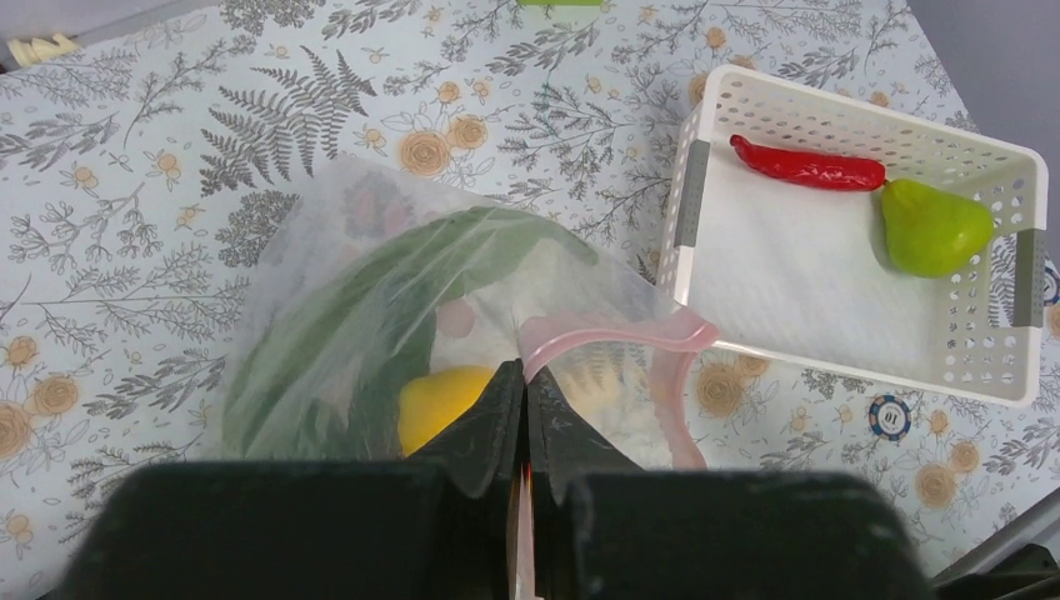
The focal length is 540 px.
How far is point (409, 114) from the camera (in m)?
0.441
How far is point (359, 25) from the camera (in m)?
0.443
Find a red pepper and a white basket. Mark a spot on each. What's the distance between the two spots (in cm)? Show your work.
Red pepper: pixel (844, 174), depth ≈ 46.4 cm
White basket: pixel (774, 249), depth ≈ 47.3 cm
Offset in the image plane ≈ 8.7 cm
Depth offset = 47.3 − 46.4 = 0.9 cm
Total distance = √(offset in the image plane² + depth offset²) = √(8.7² + 0.9²) = 8.7 cm
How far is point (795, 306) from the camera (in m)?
0.471
